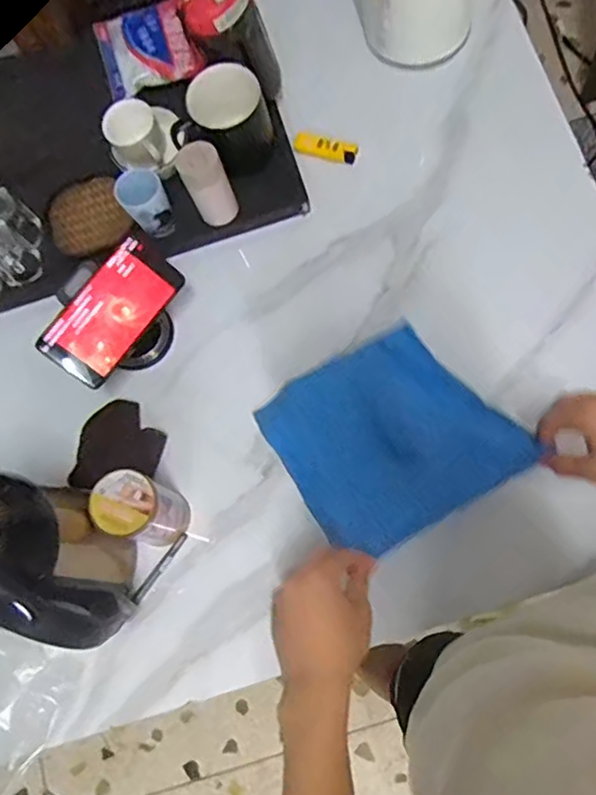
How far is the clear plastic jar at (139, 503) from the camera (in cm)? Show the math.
Opposite edges: (89, 494), (190, 525)
Real size across the view ≈ 11.4 cm
Size in pixels = √((190 − 89)² + (525 − 494)²) = 106 px
Focal length ≈ 590 px
Distance = focal length × real size ÷ size in pixels = 590 × 11.4 ÷ 106 = 63.5 cm
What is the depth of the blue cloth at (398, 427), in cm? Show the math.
Opposite edges: (327, 540), (522, 426)
Real size across the view ≈ 22.9 cm
Size in pixels = √((522 − 327)² + (540 − 426)²) = 226 px
Distance = focal length × real size ÷ size in pixels = 590 × 22.9 ÷ 226 = 59.8 cm
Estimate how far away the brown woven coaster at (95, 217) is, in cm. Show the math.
Opposite edges: (52, 239), (123, 208)
Real size across the view ≈ 9.9 cm
Size in pixels = √((123 − 52)² + (239 − 208)²) = 77 px
Distance = focal length × real size ÷ size in pixels = 590 × 9.9 ÷ 77 = 75.9 cm
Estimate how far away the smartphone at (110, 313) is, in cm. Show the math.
Opposite edges: (156, 253), (64, 371)
Real size across the view ≈ 16.6 cm
Size in pixels = √((156 − 64)² + (371 − 253)²) = 150 px
Distance = focal length × real size ÷ size in pixels = 590 × 16.6 ÷ 150 = 65.3 cm
